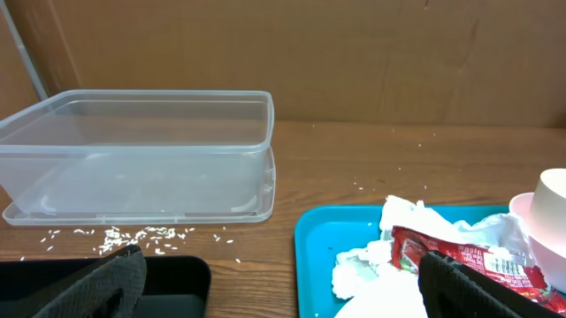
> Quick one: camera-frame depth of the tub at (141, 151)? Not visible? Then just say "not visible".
30.1 cm
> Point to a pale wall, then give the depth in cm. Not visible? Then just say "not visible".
not visible
